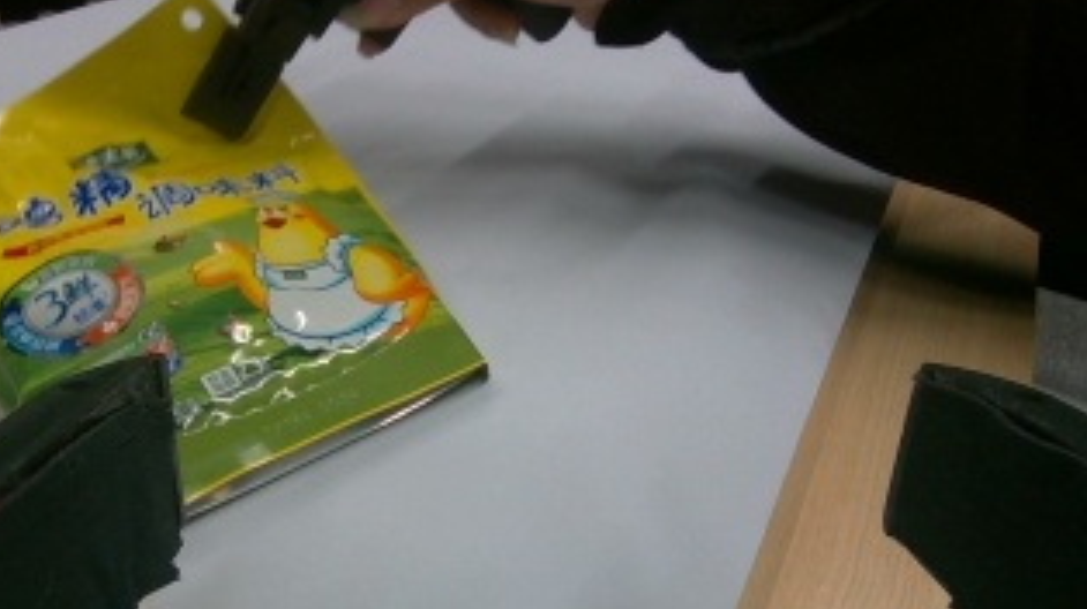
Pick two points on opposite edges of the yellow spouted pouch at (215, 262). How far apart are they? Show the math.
Actual size ≈ 14.5 cm
Edge pixels: (7, 407), (348, 170)
Apparent size = √((348 - 7)² + (407 - 170)²) = 415 px
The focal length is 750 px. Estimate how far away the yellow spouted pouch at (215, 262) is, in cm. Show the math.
Depth = focal length × actual size / apparent size = 750 × 14.5 / 415 = 26.2 cm
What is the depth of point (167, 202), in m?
0.27
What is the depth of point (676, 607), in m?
0.19
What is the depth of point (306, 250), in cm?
25.8
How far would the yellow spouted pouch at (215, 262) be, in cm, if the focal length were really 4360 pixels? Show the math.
Depth = focal length × actual size / apparent size = 4360 × 14.5 / 415 = 152.3 cm
